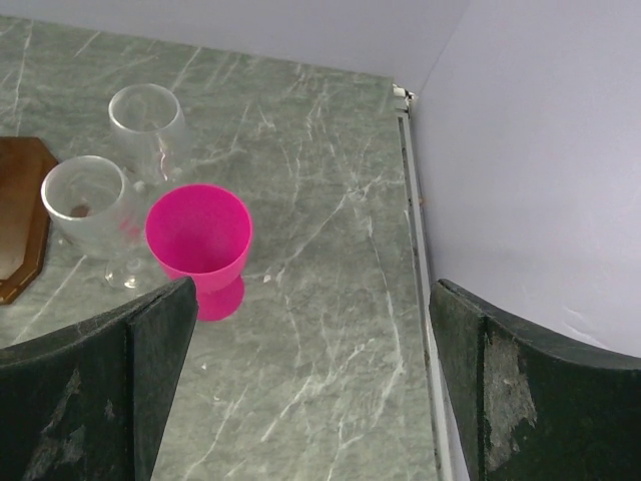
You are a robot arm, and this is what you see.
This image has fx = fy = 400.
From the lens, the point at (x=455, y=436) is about 45.3 centimeters away.
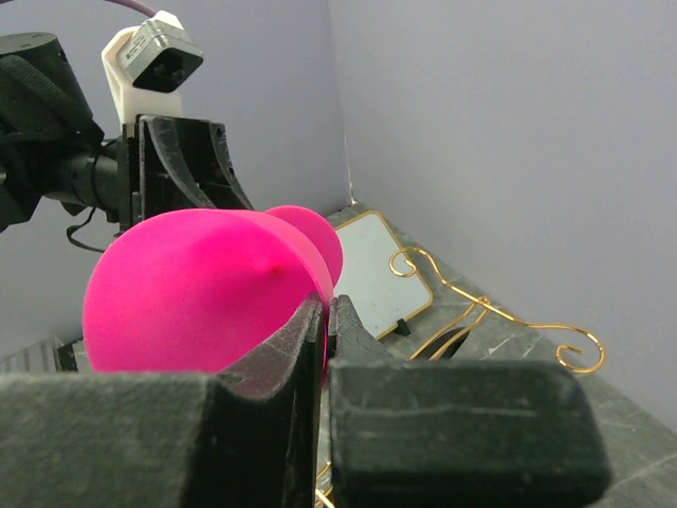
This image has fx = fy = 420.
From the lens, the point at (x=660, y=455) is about 56.8 centimeters away.
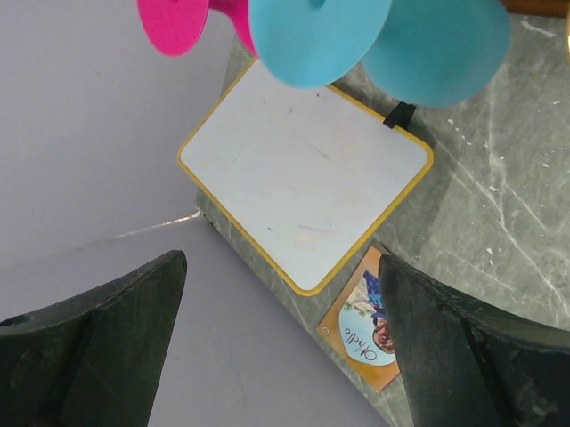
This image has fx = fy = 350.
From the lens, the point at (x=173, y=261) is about 12.9 centimeters away.
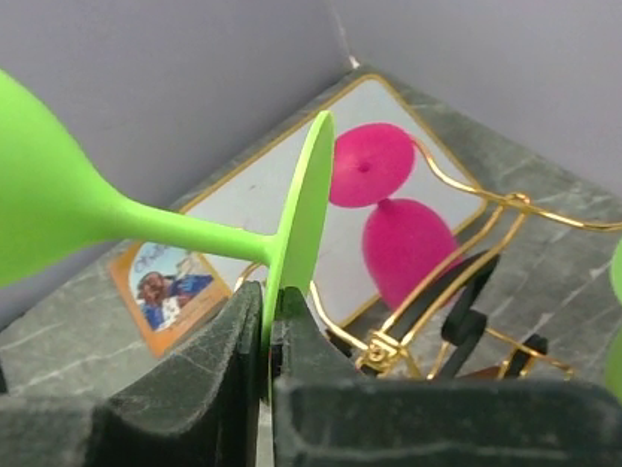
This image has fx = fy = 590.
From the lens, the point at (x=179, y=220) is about 15.3 centimeters away.
